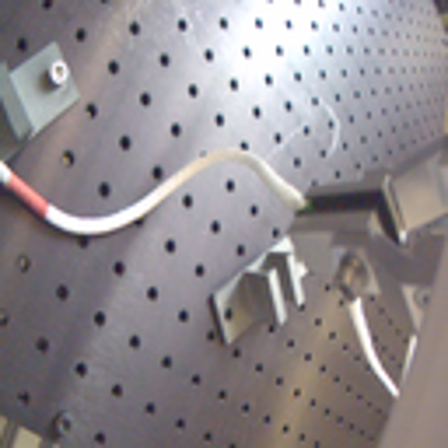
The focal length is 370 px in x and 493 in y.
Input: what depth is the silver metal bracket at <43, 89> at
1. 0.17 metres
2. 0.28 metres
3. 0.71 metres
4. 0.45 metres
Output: 1. 0.17 metres
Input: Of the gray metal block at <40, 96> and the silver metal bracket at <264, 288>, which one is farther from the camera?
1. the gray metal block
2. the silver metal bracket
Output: 2. the silver metal bracket
